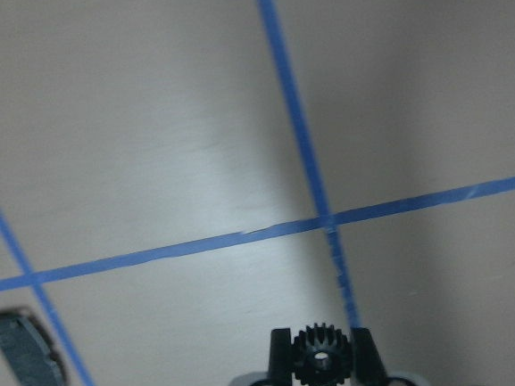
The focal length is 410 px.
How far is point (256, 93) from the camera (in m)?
0.272
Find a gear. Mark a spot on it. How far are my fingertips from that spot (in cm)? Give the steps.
Where the fingertips would meet: at (320, 354), depth ≈ 16.0 cm
Gear: at (319, 349), depth ≈ 14.2 cm
Ahead = object depth - fingertip depth = 14.2 - 16.0 = -1.8 cm
Right of the fingertips ≈ -0.2 cm
Down from the fingertips ≈ -0.8 cm
Distance = √(ahead² + right² + down²) = √((-1.8)² + (-0.2)² + (-0.8)²) = 2.0 cm
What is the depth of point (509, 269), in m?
0.310
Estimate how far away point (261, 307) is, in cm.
33.0
